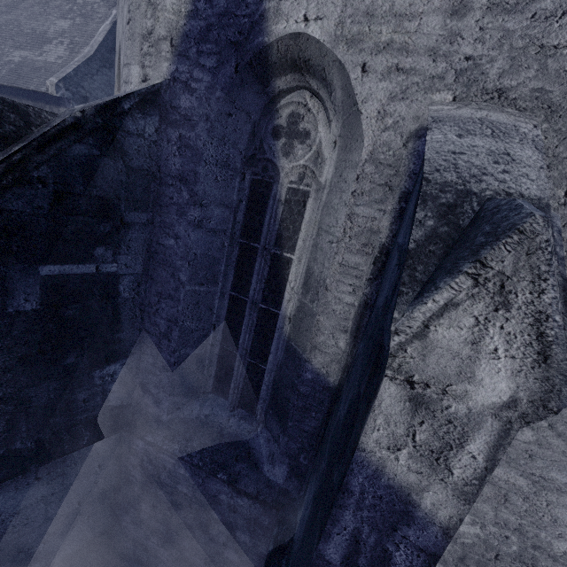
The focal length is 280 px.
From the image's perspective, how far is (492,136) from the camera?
1.62 metres

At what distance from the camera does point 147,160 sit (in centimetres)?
256

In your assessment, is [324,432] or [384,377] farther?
[324,432]

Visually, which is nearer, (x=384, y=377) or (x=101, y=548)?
(x=384, y=377)

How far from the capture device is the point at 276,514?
2863mm

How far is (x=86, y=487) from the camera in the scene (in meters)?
3.31

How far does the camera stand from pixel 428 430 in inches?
45.7

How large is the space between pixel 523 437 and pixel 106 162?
155 inches

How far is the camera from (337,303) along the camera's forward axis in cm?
239

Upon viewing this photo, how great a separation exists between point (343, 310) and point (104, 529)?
14.5 feet

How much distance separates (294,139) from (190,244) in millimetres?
1349

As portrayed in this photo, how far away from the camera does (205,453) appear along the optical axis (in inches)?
123

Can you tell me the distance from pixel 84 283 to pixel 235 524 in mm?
2973

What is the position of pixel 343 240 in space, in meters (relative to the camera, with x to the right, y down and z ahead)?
(0.48, -0.34, 2.27)

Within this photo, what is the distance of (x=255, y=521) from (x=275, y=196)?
132 inches

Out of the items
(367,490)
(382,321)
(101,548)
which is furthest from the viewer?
(101,548)

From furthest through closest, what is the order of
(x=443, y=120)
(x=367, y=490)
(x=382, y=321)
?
(x=443, y=120) > (x=382, y=321) > (x=367, y=490)

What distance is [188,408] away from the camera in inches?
132

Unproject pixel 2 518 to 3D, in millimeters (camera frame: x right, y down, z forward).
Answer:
(-2715, 2270, 2736)

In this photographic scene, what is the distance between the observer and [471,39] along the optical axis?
1762mm

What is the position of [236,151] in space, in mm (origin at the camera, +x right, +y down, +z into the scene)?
(-424, -1198, 2582)

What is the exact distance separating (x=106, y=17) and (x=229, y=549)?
1788cm

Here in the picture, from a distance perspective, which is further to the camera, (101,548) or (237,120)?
(101,548)
